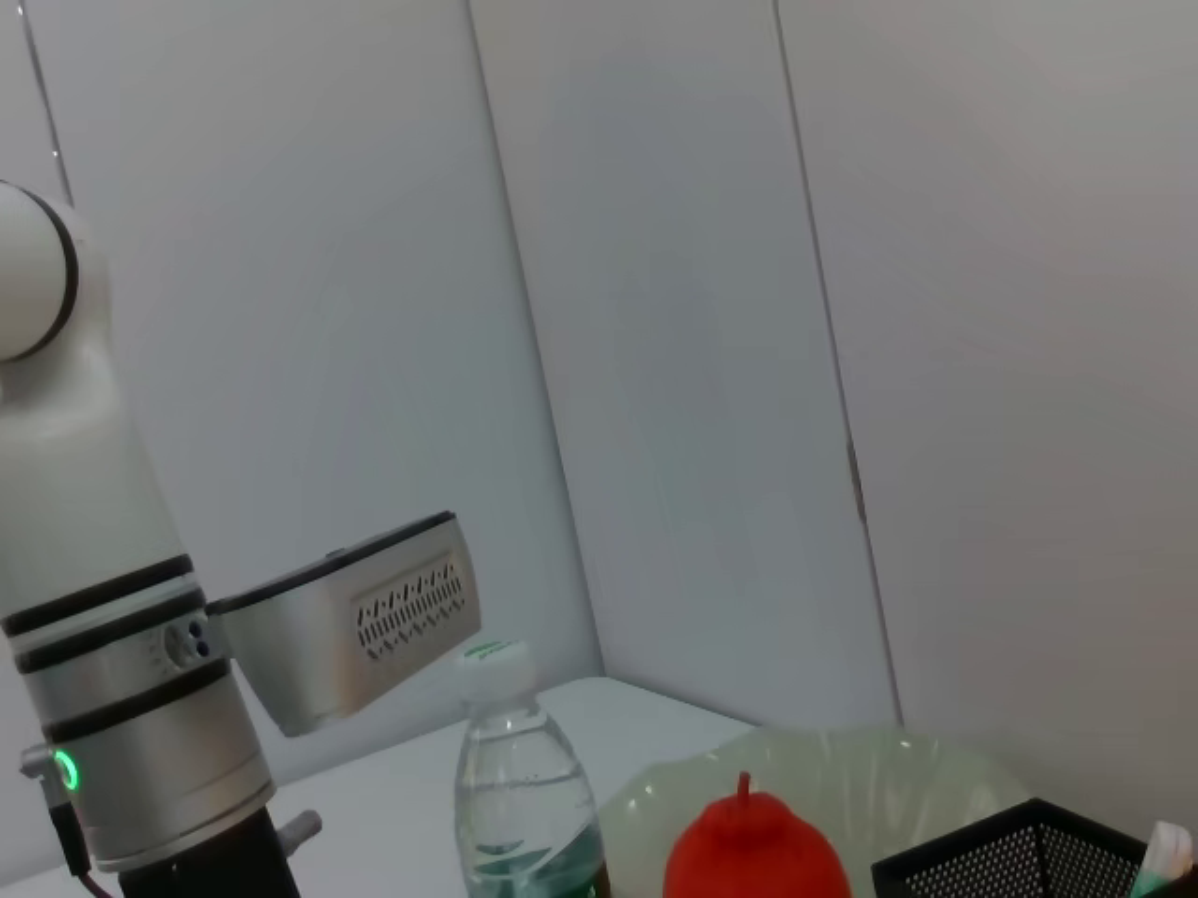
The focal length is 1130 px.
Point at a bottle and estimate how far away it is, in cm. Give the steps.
Location: (519, 796)
Edges: (457, 769), (583, 769)
Size in pixels = 583 − 457 = 126 px
Real size ≈ 5.2 cm
Distance from the camera = focal length × real size / size in pixels = 1130 × 5.2 / 126 = 46.6 cm
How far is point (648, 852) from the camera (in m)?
0.587
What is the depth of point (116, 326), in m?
0.841
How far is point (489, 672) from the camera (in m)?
0.459
